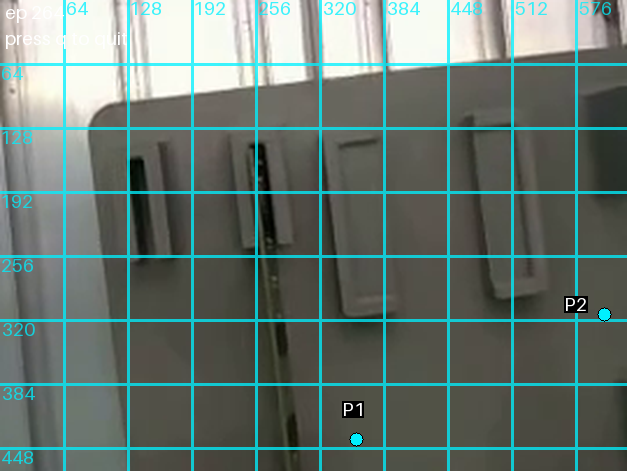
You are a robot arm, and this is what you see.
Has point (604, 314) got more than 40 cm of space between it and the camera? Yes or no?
no
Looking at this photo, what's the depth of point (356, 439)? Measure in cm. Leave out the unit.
29.9
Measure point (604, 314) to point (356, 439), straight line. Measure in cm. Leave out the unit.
9.0
